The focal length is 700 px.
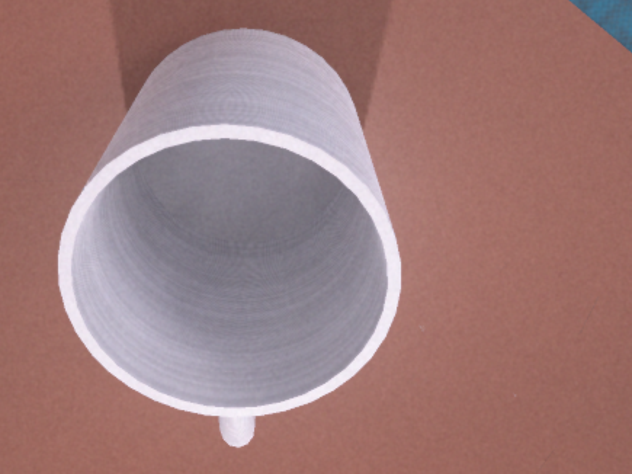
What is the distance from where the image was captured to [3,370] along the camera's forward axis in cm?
28.2

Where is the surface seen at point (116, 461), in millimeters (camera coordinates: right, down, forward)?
(-88, 99, 309)

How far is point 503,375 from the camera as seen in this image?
29.4 centimetres

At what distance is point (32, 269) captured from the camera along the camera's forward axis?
260 millimetres

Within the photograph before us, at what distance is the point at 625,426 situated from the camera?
0.31 metres

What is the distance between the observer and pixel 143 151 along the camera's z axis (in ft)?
0.47

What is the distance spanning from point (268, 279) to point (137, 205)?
0.160ft

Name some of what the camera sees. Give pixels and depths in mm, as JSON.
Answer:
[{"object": "mug", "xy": [233, 236], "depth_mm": 253}]

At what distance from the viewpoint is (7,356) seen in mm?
279

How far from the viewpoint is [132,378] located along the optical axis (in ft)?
0.57

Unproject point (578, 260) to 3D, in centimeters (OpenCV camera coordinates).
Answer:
(9.7, 0.9, 26.9)

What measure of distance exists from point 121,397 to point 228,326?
4.26 inches

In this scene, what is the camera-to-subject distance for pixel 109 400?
11.50 inches
